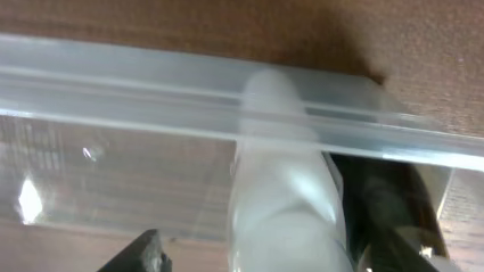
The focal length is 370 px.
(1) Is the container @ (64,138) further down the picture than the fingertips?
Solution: No.
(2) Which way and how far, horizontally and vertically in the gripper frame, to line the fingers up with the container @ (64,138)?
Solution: Left: 4.0 in, down: 0.9 in.
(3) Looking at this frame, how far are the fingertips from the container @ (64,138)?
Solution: 5.8 in.
